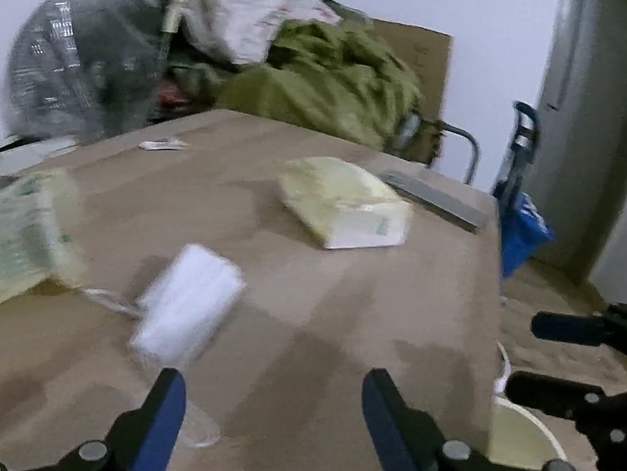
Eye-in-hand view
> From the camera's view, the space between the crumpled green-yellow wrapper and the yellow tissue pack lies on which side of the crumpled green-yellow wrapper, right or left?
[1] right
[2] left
[1]
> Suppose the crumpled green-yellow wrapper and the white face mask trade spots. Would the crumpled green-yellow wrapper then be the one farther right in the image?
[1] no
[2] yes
[2]
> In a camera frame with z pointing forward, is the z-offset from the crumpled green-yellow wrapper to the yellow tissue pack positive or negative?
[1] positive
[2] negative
[1]
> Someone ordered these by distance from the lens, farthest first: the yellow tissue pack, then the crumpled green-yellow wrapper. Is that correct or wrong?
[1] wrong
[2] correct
[2]
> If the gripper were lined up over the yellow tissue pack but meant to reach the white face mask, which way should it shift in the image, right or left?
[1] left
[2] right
[1]
